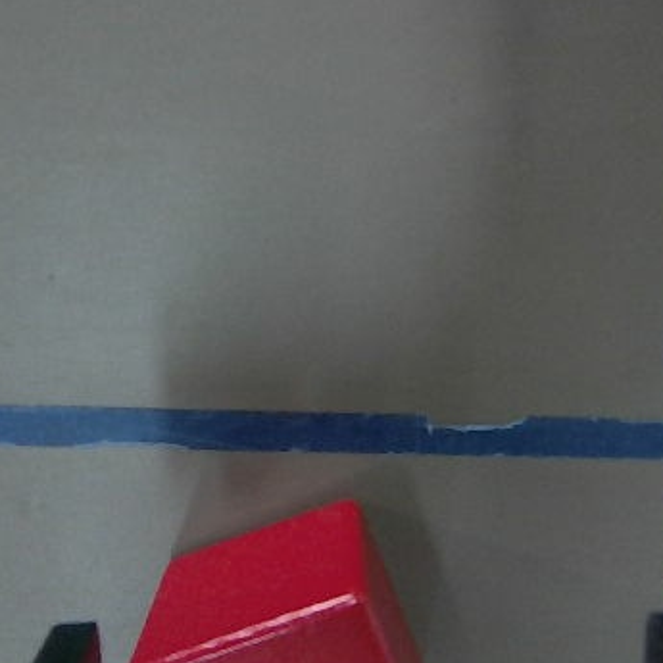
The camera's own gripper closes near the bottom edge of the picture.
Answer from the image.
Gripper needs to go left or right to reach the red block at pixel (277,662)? Left, as far as I can tell.
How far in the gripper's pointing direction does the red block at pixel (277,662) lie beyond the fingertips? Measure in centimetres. Roughly 1.0 cm.
